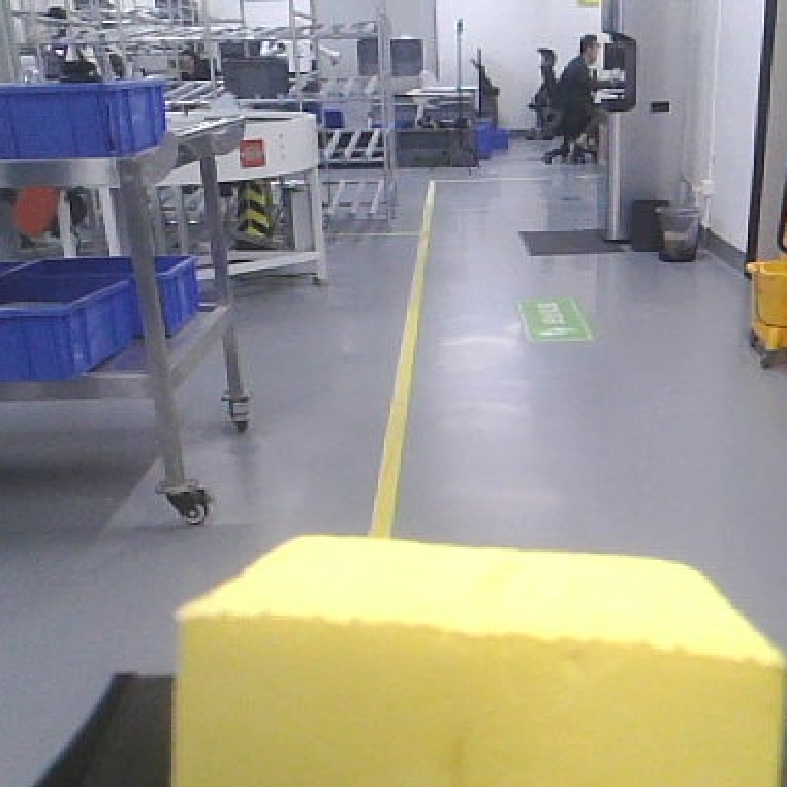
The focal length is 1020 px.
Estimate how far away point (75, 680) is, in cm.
188.5
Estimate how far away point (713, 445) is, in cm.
291.8
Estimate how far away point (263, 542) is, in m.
2.411
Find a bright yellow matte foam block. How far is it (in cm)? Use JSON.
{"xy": [471, 769], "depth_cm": 8.8}
